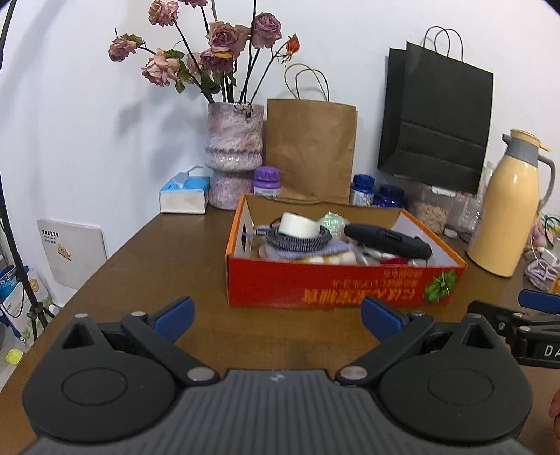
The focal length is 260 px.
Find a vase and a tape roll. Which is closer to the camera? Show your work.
Vase: pixel (234, 149), depth ≈ 51.3 cm
Tape roll: pixel (298, 226), depth ≈ 32.5 cm
Comparison: 32.5 < 51.3
Closer to the camera: tape roll
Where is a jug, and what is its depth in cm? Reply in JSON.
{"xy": [500, 222], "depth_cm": 39.0}
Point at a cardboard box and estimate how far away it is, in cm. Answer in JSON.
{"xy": [257, 281], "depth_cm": 28.5}
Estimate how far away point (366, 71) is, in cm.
53.2
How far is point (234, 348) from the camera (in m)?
0.247
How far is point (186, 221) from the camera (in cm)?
51.0
